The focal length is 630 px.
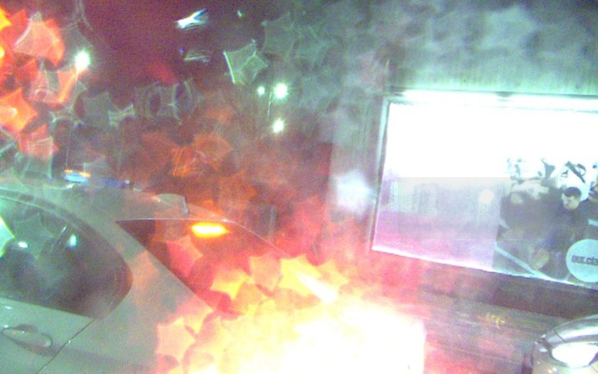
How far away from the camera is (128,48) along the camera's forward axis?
27961 mm

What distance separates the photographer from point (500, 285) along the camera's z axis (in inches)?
416

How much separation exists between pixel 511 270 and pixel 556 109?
2.46 meters

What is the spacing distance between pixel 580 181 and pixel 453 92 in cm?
223

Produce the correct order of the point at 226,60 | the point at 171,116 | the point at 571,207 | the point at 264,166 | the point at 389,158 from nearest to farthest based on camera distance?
the point at 571,207 → the point at 389,158 → the point at 264,166 → the point at 171,116 → the point at 226,60

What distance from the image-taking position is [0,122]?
11682 mm

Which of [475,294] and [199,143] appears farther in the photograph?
[199,143]

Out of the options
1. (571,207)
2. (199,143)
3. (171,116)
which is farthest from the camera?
(199,143)

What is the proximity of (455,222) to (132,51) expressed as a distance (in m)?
20.9

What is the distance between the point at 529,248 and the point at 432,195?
163 cm

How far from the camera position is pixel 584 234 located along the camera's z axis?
33.3ft

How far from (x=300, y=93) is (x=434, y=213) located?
87.9 ft

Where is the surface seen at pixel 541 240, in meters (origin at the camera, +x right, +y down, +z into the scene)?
(3.62, 0.79, 10.36)

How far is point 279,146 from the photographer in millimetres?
17945

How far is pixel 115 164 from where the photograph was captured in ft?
234

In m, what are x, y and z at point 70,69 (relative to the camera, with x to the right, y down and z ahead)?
(-26.93, -13.41, 71.04)

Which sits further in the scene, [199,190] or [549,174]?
[199,190]

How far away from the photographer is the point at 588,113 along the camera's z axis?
10235 millimetres

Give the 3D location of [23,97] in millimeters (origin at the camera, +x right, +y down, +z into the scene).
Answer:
(-5419, -1716, 11698)

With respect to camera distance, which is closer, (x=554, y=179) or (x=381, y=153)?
(x=554, y=179)

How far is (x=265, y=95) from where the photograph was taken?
124 feet

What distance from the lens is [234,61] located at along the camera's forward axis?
3835 cm

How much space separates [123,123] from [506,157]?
5085cm
